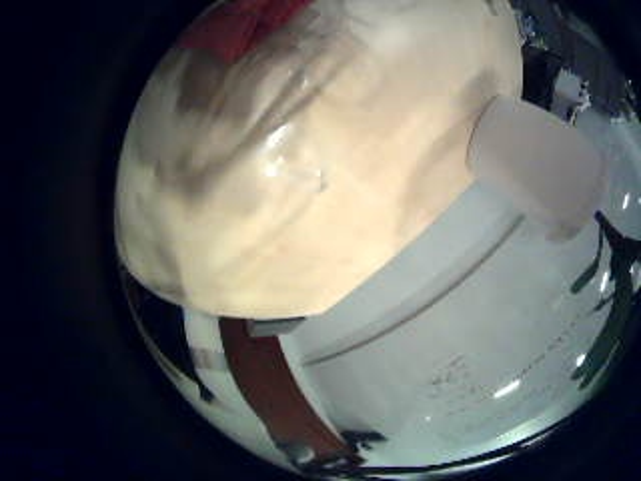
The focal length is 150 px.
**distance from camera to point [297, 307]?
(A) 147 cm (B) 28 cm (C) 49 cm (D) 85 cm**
(B)

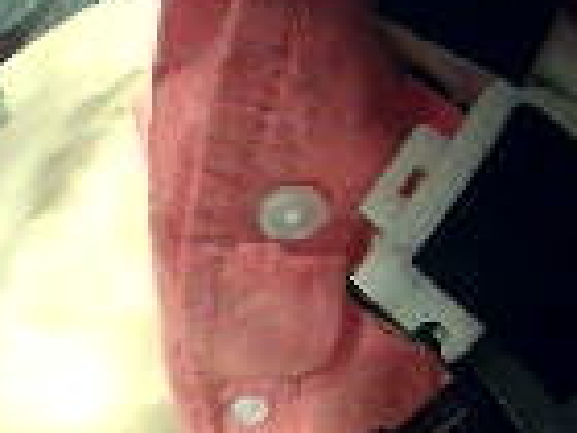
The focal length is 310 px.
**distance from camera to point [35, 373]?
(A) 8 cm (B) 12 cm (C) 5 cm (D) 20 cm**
(D)

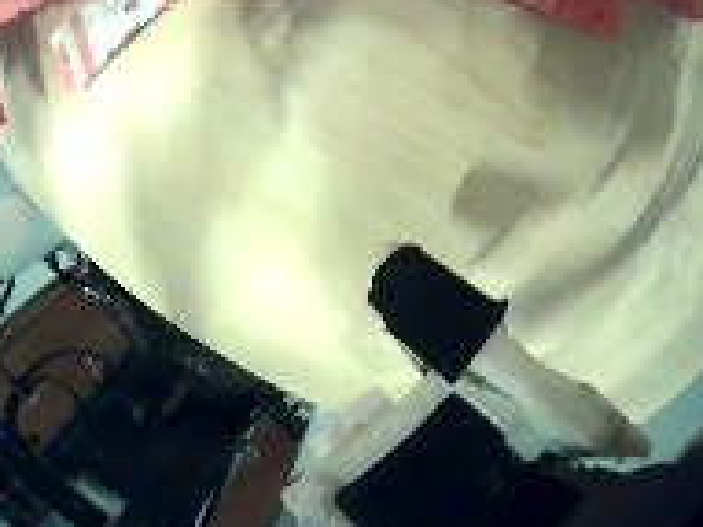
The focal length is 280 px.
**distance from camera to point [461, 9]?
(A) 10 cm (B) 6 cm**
(B)

